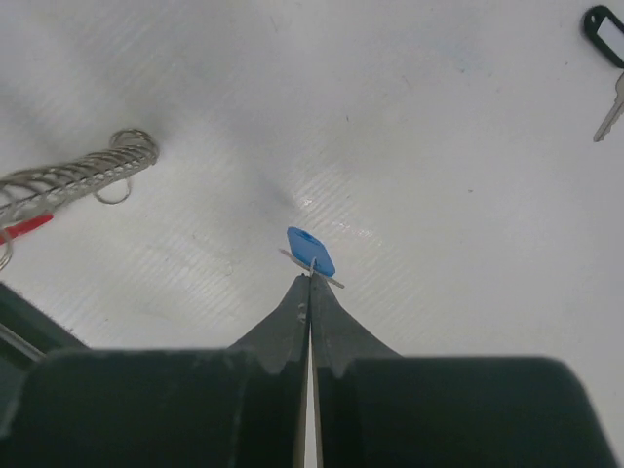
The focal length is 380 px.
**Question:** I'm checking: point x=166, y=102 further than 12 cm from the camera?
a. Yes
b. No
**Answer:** a. Yes

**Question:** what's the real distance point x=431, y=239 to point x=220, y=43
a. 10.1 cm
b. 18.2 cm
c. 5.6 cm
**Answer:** b. 18.2 cm

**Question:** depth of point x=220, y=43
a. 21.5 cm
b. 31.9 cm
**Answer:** a. 21.5 cm

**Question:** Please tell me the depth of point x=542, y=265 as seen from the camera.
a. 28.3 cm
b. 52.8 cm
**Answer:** a. 28.3 cm

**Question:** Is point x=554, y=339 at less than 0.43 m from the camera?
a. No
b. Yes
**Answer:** b. Yes

